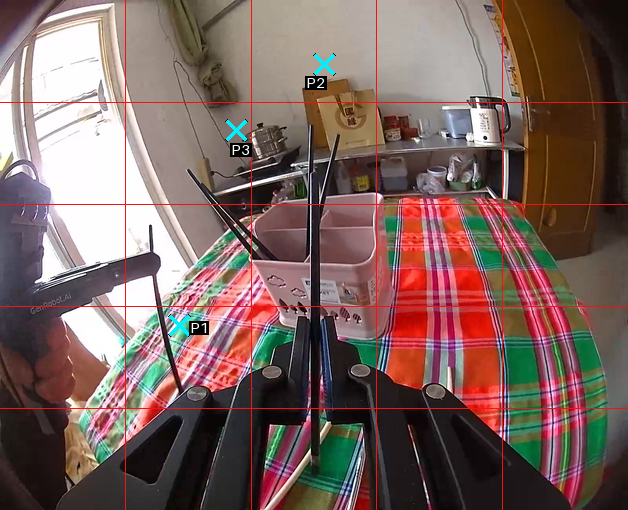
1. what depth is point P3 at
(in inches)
About 62.2 inches.
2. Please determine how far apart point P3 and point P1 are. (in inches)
66.0 inches
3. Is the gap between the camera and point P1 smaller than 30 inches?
Yes
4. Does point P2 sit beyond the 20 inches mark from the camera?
Yes
